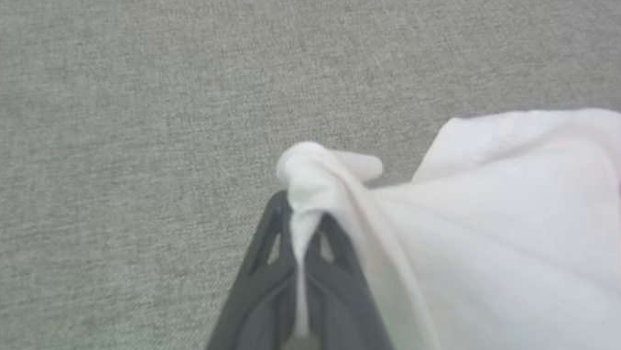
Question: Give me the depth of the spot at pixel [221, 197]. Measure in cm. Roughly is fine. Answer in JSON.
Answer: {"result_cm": 13}

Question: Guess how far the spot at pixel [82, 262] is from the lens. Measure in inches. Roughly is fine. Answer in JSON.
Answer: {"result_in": 5}

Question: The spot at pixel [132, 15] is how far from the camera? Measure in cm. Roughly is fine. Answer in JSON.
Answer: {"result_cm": 18}

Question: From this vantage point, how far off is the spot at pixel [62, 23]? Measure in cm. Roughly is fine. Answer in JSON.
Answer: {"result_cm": 18}

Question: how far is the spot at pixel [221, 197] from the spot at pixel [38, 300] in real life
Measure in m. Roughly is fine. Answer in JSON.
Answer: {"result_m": 0.06}

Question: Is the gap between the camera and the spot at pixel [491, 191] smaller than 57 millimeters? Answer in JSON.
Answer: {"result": false}

